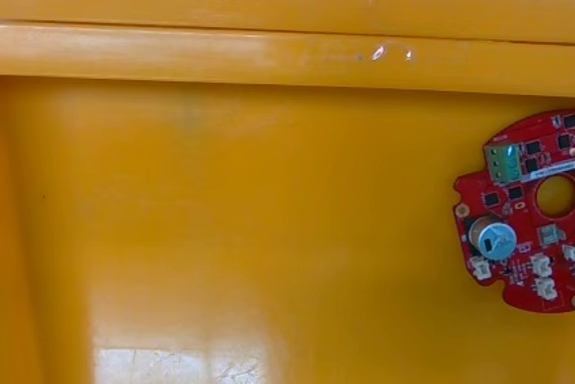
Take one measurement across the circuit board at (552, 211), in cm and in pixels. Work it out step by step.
Actual size ≈ 9.0 cm
Edge pixels: (552, 113), (552, 312)
Size in the image = 312 − 113 = 199 px
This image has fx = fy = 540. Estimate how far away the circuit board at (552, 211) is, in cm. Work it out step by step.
Distance = focal length × actual size ÷ size in the image = 540 × 9.0 ÷ 199 = 24.4 cm
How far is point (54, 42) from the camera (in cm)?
15.3
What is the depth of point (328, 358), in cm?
26.6
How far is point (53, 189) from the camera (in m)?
0.23
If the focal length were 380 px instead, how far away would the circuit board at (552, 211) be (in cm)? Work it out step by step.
Distance = focal length × actual size ÷ size in the image = 380 × 9.0 ÷ 199 = 17.2 cm
